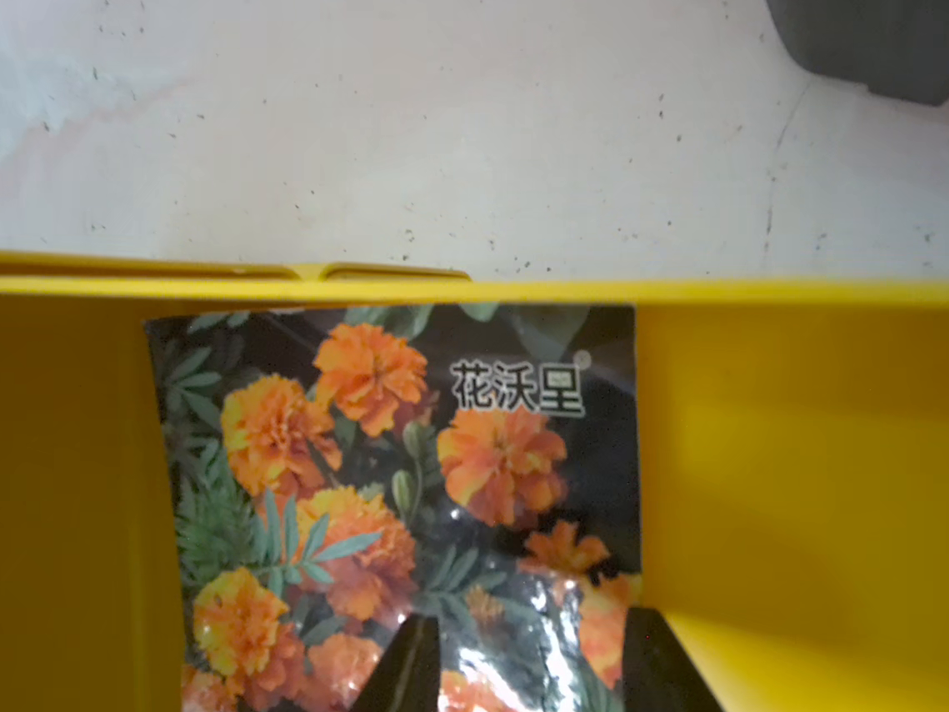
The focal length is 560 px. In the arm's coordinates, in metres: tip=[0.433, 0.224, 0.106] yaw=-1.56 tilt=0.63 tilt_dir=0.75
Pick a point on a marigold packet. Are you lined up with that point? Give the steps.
Marigold packet: at (392, 493)
Where the gripper would land if lowered straight down: (551, 618)
Gap right in the picture ≈ -0.032 m
Gap up in the picture ≈ 0.019 m
Picture right, in the arm's axes = (cos(yaw), sin(yaw)) = (cos(-1.56), sin(-1.56)) = (0.011, -1.000)
Picture up, in the arm's axes = (-sin(yaw), cos(yaw)) = (1.000, 0.011)
Move = gap right × picture right + gap up × picture up = -0.032 × (0.011, -1.000) + 0.019 × (1.000, 0.011) = (0.019, 0.032) m
New position = tip + move = (0.433, 0.224) + (0.019, 0.032) = (0.452, 0.256) m
Distance to move = √(0.019² + 0.032²) = 0.037 m
Lined up (within 0.02 m)? 0.037 ≥ 0.02, so no
